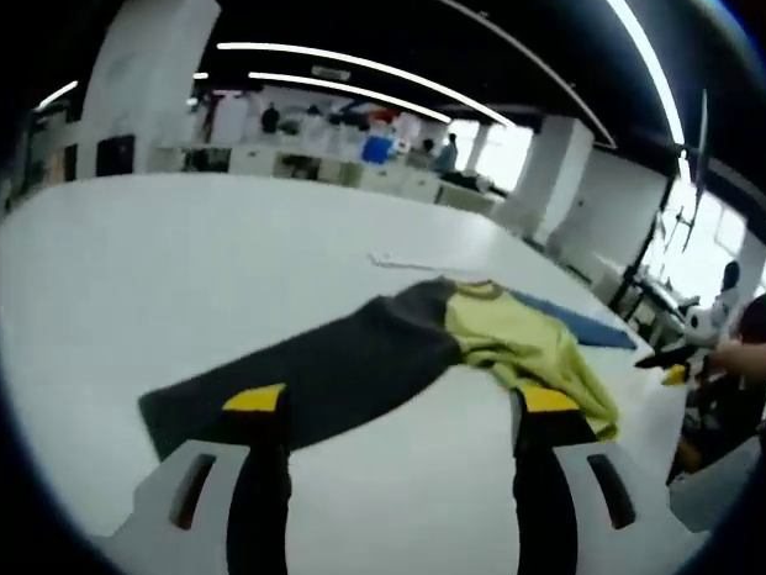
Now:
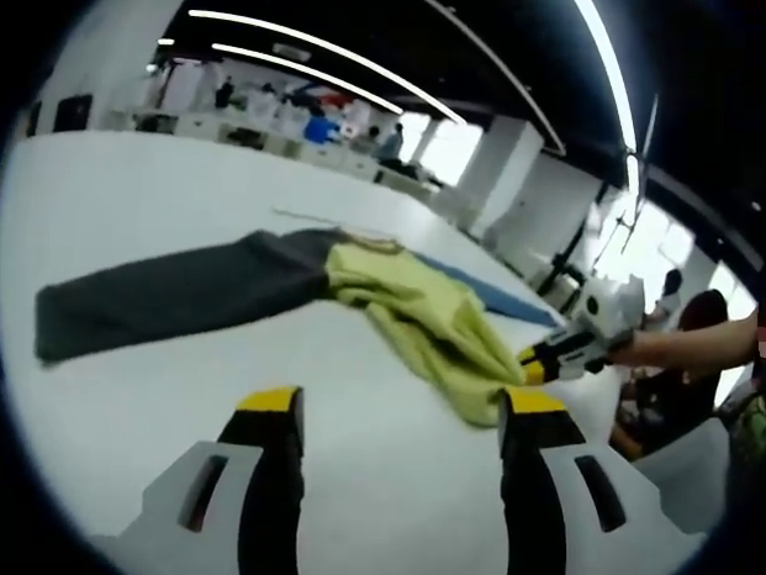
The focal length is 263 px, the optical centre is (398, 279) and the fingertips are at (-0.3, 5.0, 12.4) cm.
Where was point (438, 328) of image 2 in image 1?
[551, 378]
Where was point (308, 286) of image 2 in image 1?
[445, 358]
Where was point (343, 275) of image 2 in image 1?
[470, 340]
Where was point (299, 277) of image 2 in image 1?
[435, 350]
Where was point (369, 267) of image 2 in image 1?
[485, 323]
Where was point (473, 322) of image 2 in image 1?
[575, 365]
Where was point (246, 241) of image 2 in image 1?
[365, 311]
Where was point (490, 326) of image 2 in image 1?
[588, 365]
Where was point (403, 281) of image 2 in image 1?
[520, 337]
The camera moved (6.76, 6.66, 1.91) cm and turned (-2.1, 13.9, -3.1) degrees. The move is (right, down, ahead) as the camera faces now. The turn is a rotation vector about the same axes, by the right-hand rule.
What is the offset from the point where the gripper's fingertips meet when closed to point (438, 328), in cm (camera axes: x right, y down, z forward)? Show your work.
Match in image 1: (551, 378)
Lens distortion: too large to triangulate
Estimated depth: about 26.0 cm
Right of the camera: about 4.0 cm
Down from the camera: about 5.0 cm
Offset = (right, down, depth) - fingertips = (4.0, 5.0, 26.0) - (-0.3, 5.0, 12.4) = (4.3, 0.0, 13.6) cm
Is that point where the fingertips would close? no
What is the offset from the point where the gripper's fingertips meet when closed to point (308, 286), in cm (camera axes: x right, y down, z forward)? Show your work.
Match in image 1: (445, 358)
Lens distortion: small
With the camera's turn undone = (445, 358) rotated by (2.1, -13.9, 3.1) degrees = (377, 347)
Shift in x = 377 - 308 = 69 px
Pixels from centre = 377 - 398 = -21 px
Depth = (focal length * move right - pixels from centre * move ahead) / shift = (263 * 6.76 - (-21) * 1.91) / 69 = (1777.88 - (-40.11)) / 69 = 1817.99 / 69 = 26.3 cm
Right of the camera: about -9.4 cm
Down from the camera: about 0.8 cm
Offset = (right, down, depth) - fingertips = (-9.4, 0.8, 26.3) - (-0.3, 5.0, 12.4) = (-9.1, -4.2, 13.9) cm
Is that point where the fingertips would close? no
